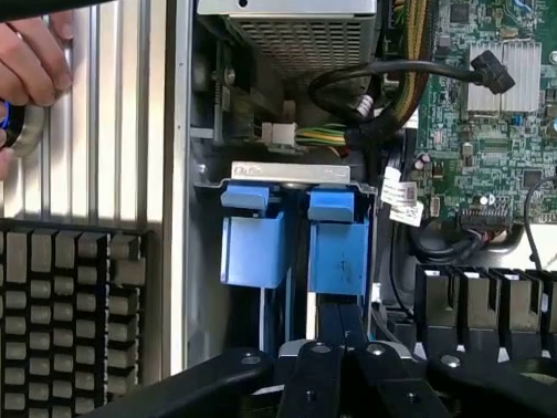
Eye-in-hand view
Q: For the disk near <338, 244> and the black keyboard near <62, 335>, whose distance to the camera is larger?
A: The black keyboard
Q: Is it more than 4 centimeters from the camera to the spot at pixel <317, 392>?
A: Yes
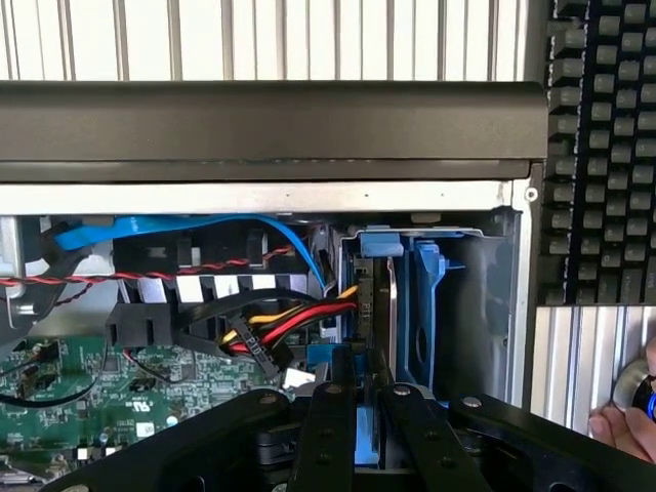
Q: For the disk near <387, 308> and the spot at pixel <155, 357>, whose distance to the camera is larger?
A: The spot at pixel <155, 357>
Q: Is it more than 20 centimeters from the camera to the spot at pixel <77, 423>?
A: Yes
